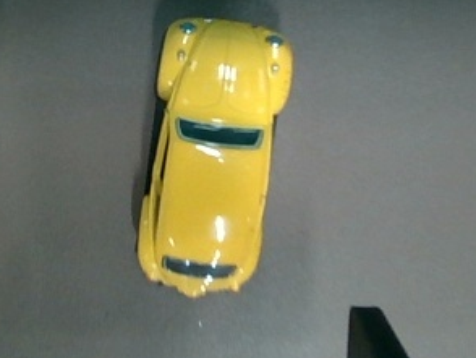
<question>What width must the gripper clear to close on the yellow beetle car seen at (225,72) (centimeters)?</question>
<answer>4.0 centimeters, roughly.</answer>
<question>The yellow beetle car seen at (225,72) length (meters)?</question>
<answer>It's about 0.101 meters long.</answer>
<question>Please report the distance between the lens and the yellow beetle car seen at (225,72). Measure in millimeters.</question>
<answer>Roughly 216 millimeters.</answer>
